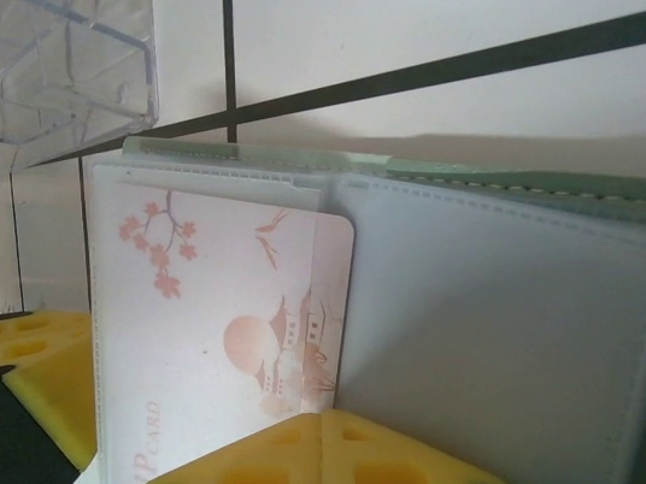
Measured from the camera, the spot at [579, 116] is 7 cm away.
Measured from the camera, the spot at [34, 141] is 22 cm away.
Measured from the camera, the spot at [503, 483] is 6 cm away.
